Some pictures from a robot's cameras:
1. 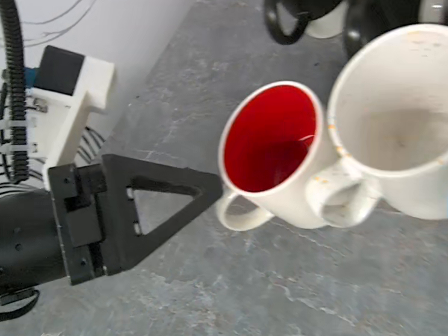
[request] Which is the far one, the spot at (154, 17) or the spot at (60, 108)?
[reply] That's the spot at (154, 17).
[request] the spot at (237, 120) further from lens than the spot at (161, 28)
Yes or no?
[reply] No.
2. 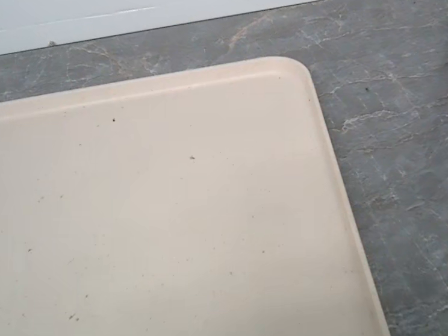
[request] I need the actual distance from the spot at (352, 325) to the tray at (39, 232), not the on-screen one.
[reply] Just about 19.3 cm.
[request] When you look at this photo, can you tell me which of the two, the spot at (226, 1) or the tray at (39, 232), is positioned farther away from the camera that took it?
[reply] That would be the spot at (226, 1).
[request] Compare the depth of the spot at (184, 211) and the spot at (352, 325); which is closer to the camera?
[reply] Closer: the spot at (352, 325)
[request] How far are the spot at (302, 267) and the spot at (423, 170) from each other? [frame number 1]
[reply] roughly 15.4 cm
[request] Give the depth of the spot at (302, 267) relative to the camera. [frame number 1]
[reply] Estimated at 31.7 cm.
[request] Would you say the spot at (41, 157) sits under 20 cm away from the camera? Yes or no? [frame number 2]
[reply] No.
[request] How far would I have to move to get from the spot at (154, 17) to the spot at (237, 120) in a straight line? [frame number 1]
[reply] approx 38.0 cm
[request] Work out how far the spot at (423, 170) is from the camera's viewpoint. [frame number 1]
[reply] That's 18.5 cm.
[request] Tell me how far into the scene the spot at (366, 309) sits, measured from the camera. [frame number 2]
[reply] Looks like 18.6 cm.
